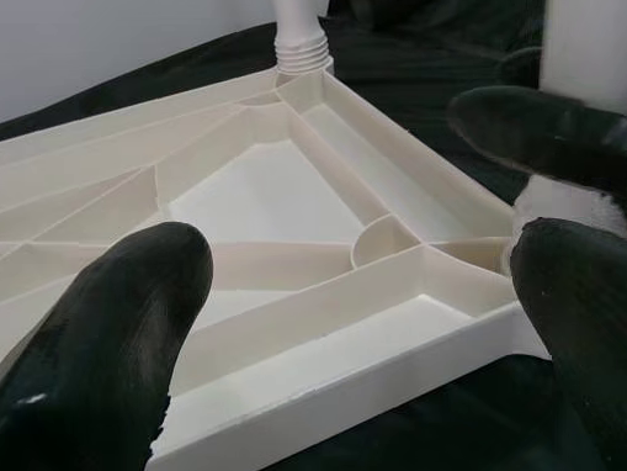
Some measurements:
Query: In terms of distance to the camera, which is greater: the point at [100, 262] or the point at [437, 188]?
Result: The point at [437, 188].
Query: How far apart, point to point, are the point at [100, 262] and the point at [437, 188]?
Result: Approx. 241 millimeters.
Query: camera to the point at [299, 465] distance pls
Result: Approx. 198 millimeters.
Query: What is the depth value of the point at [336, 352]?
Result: Approx. 223 millimeters.
